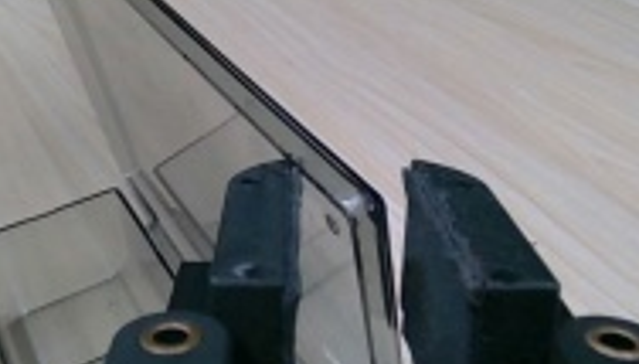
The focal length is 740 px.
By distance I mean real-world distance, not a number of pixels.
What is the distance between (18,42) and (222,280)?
1.497 ft

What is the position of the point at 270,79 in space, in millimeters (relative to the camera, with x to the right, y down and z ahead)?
(-30, -61, 438)

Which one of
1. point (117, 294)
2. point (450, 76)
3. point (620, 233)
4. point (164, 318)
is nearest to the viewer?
point (164, 318)

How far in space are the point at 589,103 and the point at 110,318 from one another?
0.924 ft

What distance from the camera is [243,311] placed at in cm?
7.2

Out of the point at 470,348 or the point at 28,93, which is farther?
the point at 28,93

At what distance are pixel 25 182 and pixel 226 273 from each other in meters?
0.319

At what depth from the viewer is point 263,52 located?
18.21 inches

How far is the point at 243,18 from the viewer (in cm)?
49.9

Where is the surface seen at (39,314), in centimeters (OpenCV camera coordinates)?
(-11.3, 5.3, 29.2)

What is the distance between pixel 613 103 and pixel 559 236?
123 mm

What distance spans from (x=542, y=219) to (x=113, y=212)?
0.189m

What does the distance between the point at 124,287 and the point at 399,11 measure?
29.1 cm

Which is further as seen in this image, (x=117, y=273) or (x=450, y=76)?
(x=450, y=76)

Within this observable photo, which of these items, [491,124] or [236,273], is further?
[491,124]

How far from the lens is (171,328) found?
6.9 cm

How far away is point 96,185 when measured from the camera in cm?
35.9

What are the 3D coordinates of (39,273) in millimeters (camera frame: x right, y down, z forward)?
(-110, 36, 283)

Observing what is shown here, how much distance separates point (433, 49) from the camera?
46.7 cm

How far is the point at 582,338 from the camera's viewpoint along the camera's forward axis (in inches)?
2.76

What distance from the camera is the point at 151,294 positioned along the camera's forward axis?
302 millimetres

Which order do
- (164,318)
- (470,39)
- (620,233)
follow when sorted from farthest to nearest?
(470,39), (620,233), (164,318)

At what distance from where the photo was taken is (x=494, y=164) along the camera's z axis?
373mm
